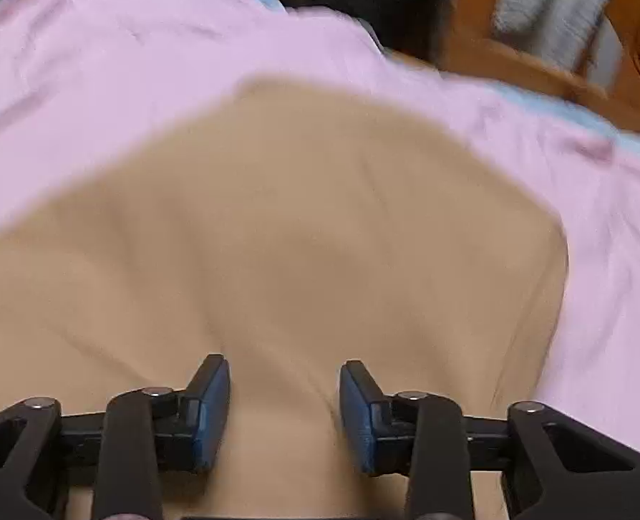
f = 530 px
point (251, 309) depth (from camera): 16.1 centimeters
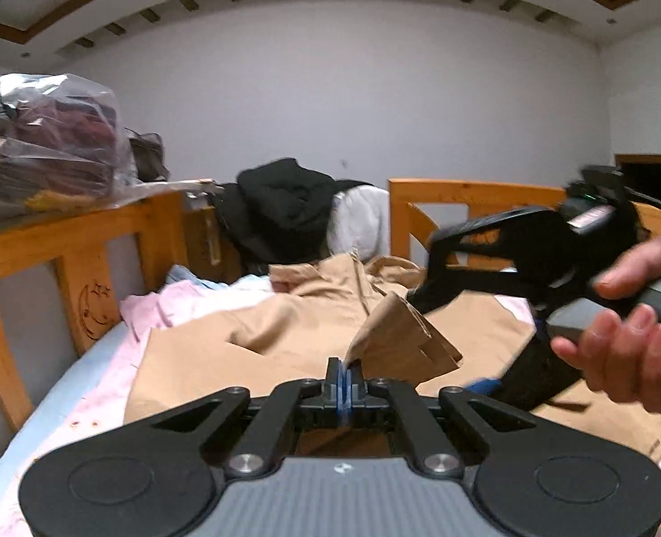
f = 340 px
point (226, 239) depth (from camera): 109.0 centimeters
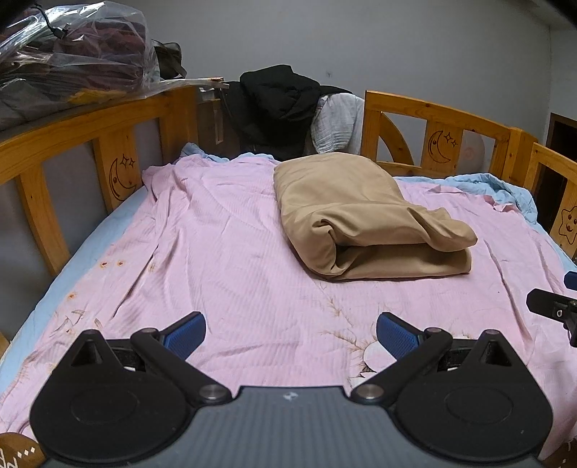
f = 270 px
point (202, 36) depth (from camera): 173.4 centimeters
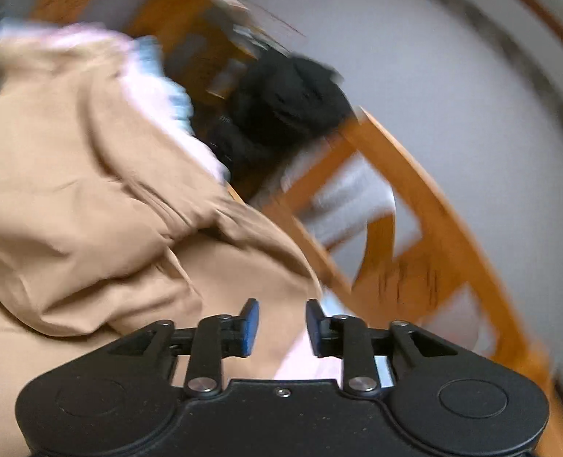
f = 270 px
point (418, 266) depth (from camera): 37.0 centimeters
